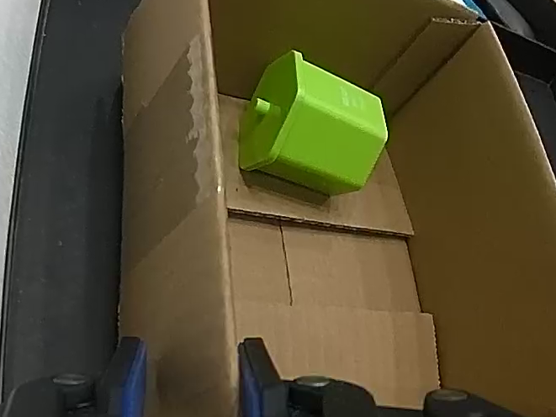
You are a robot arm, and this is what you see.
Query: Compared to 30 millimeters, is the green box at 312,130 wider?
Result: yes
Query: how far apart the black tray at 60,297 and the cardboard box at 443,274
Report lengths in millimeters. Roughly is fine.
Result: 177
